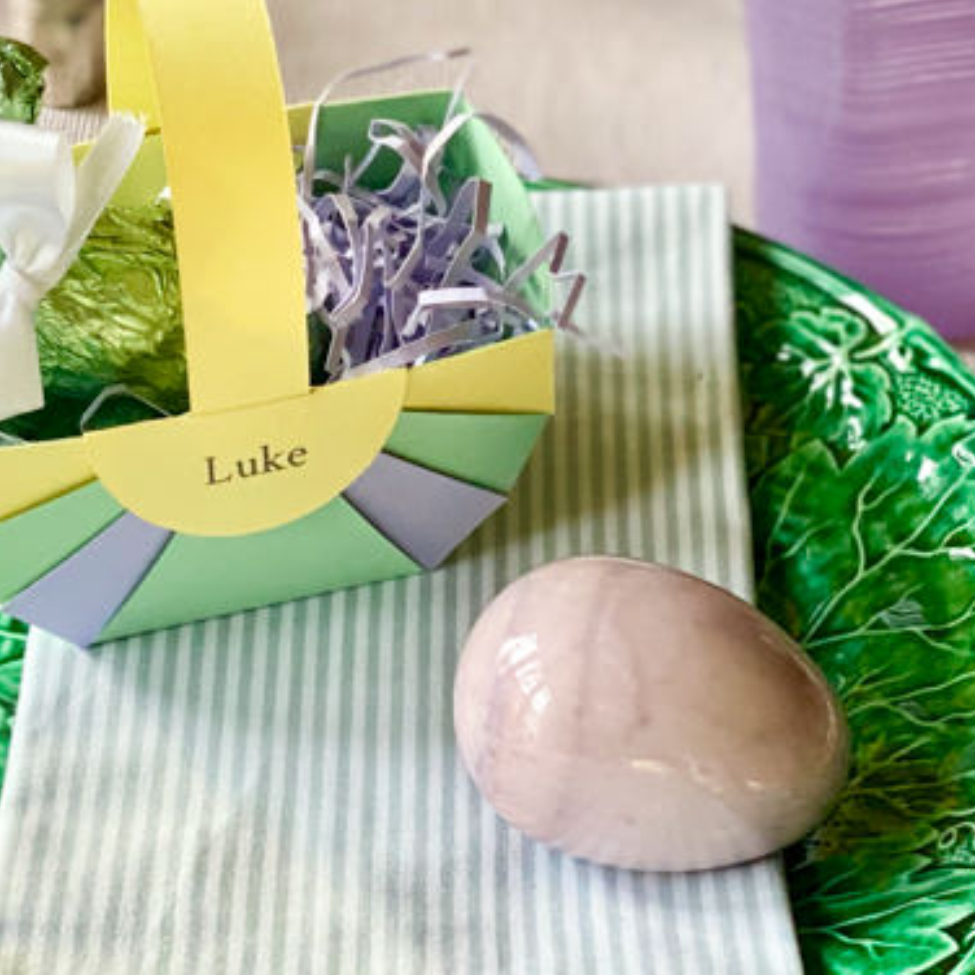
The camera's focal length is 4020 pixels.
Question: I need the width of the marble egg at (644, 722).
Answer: Approximately 4.3 centimeters.

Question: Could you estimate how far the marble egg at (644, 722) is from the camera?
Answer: About 58.0 centimeters.

